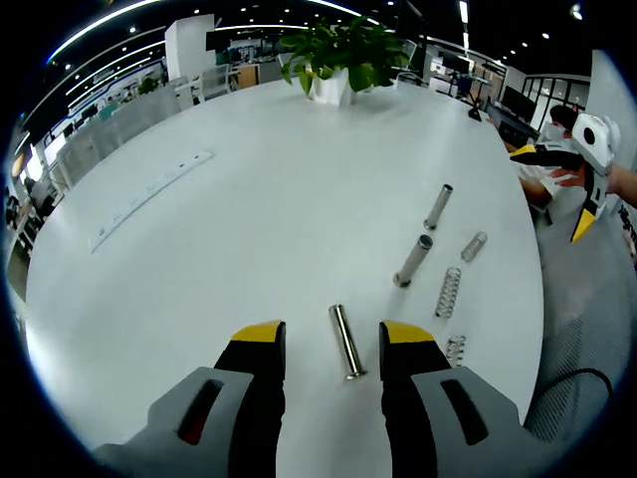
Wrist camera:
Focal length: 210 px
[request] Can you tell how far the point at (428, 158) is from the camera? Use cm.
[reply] 34.8 cm
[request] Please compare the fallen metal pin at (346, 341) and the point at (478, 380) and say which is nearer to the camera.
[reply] the point at (478, 380)
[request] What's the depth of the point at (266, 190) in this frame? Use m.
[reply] 0.259 m
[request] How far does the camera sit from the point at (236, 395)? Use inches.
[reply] 1.9 in
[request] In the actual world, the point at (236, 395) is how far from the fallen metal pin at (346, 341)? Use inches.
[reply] 4.2 in
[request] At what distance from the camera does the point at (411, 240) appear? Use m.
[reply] 0.214 m
